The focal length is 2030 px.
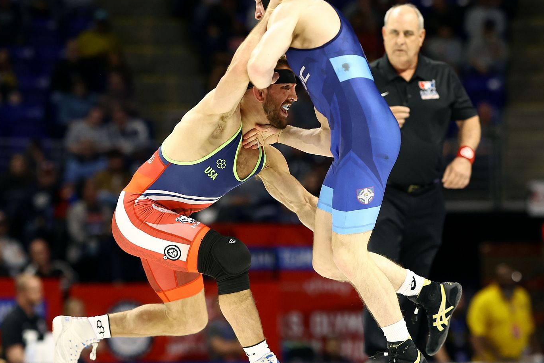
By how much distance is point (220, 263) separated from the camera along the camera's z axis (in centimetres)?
839

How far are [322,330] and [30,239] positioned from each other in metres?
2.79

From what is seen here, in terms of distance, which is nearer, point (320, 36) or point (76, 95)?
point (320, 36)

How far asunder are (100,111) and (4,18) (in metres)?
3.11

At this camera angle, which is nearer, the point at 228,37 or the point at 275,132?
the point at 275,132

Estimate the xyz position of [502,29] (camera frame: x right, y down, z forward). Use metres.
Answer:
(2.74, -1.80, 24.12)

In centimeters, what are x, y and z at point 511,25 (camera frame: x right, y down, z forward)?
(303, -197, 2569)

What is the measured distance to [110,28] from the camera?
25174 mm

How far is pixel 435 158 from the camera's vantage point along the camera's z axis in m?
10.4

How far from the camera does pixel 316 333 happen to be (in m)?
17.8

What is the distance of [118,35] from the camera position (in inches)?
1027

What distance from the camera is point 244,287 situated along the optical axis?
8.61 m

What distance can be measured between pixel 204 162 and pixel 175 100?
15.6 metres

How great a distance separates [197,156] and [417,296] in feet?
3.93

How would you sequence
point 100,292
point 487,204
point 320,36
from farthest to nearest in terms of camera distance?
point 487,204 → point 100,292 → point 320,36

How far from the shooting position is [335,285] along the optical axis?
1777 centimetres

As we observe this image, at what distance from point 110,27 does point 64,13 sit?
1431 mm

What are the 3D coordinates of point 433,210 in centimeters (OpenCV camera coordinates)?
(84, 15, 1063)

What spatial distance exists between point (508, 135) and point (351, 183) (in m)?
15.2

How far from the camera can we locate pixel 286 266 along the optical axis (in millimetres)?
17894

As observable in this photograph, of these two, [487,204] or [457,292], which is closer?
[457,292]

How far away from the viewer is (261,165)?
30.1ft

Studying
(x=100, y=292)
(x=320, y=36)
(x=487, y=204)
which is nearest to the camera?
(x=320, y=36)
